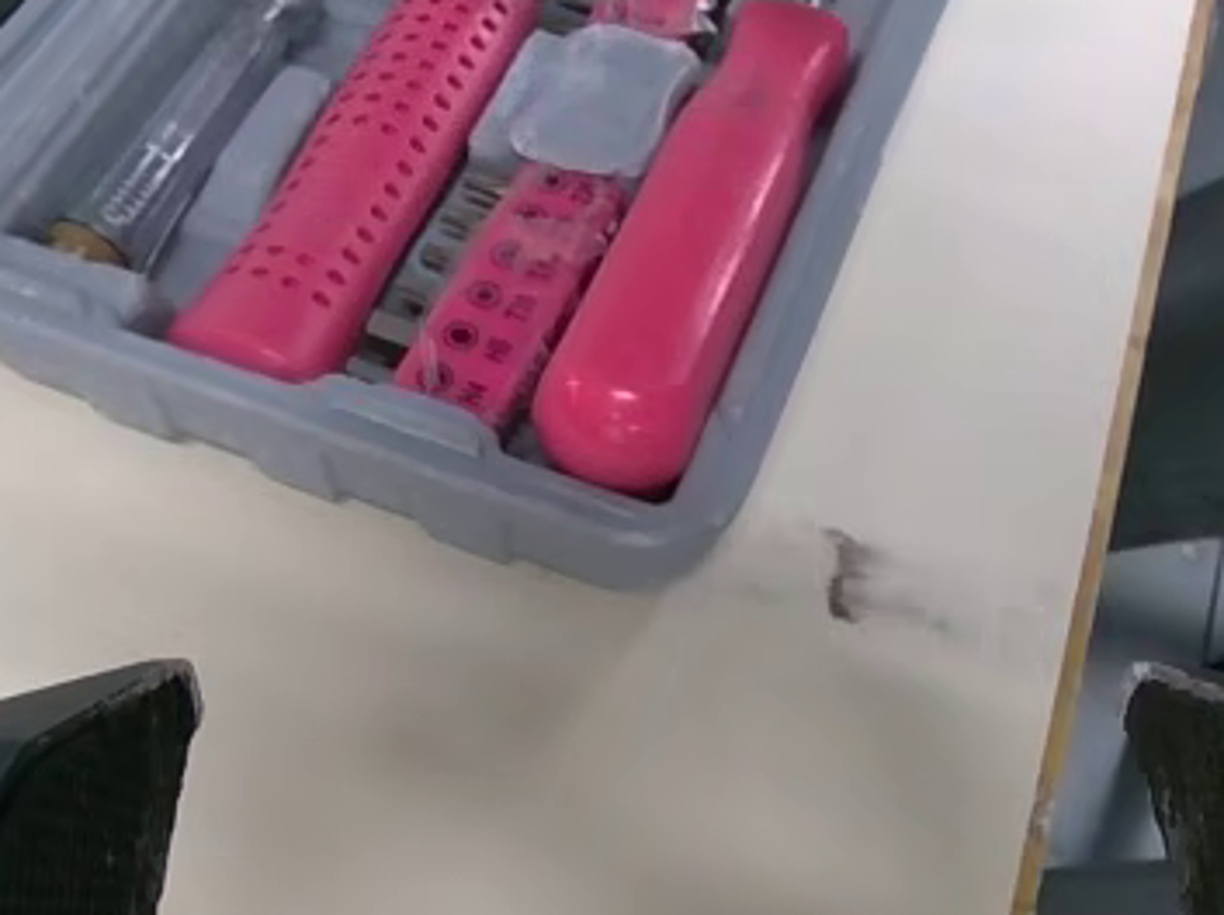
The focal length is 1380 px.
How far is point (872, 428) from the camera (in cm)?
20.7
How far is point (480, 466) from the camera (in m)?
0.179
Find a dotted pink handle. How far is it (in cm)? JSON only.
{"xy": [286, 310], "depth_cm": 19.0}
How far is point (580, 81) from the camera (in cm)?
21.5
